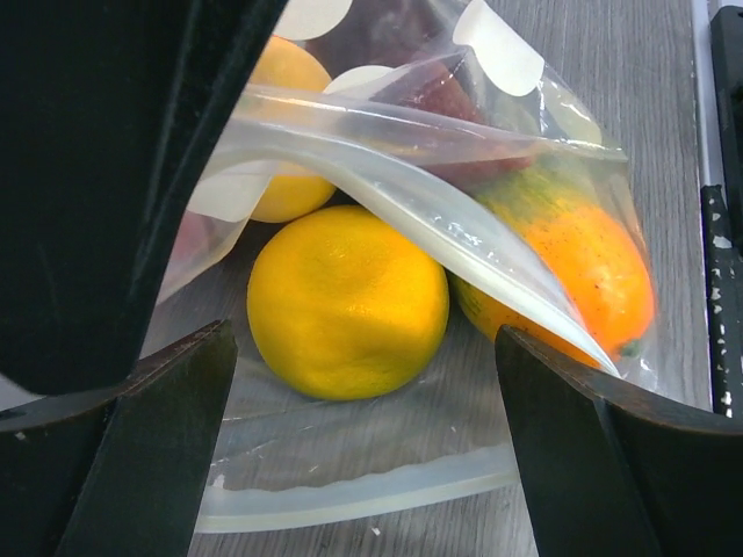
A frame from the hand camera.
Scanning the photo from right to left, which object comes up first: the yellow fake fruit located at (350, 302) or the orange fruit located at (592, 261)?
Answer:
the orange fruit
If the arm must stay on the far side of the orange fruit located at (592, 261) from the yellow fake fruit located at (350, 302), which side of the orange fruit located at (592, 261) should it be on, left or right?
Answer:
right
